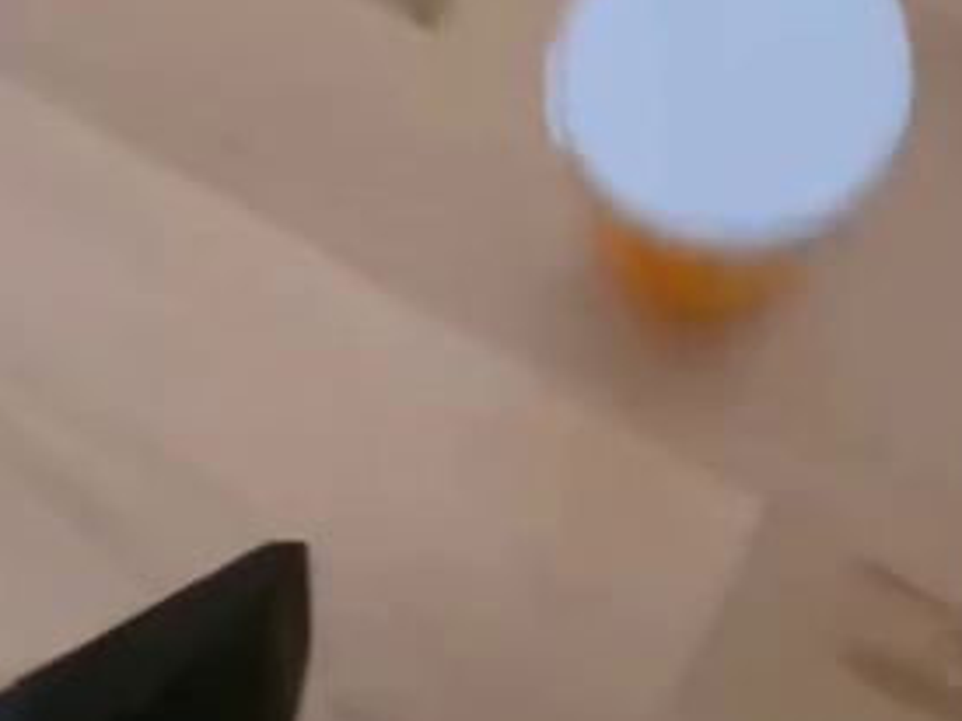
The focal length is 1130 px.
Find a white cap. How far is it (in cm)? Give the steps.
Pixel: (732, 57)
Edges: (547, 77), (911, 77)
Span in pixels = 911 − 547 = 364 px
Physical span ≈ 4.4 cm
Distance from the camera = focal length × physical span ÷ span in pixels = 1130 × 4.4 ÷ 364 = 13.7 cm
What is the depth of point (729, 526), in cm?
19.4
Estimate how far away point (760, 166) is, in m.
0.135
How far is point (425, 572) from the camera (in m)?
0.195
